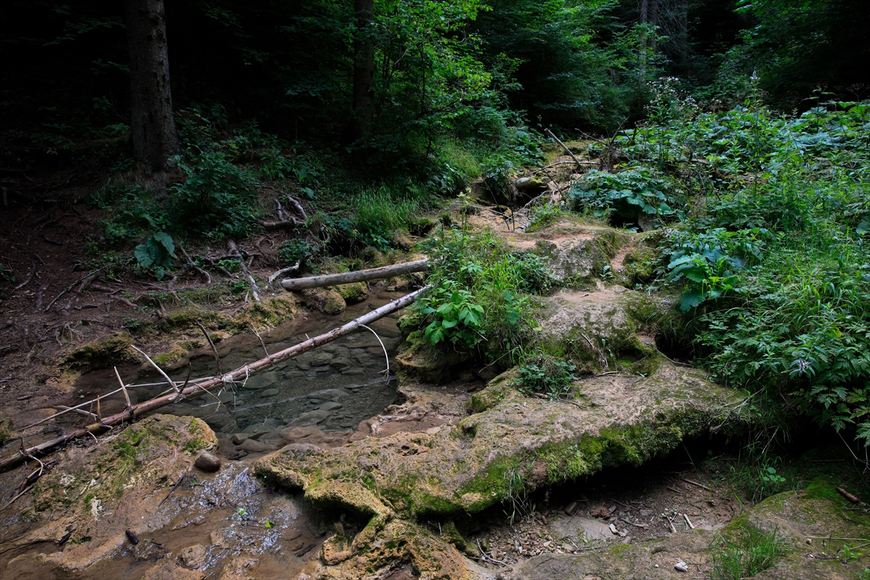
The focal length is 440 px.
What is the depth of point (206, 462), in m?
3.289
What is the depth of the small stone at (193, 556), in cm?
258.0
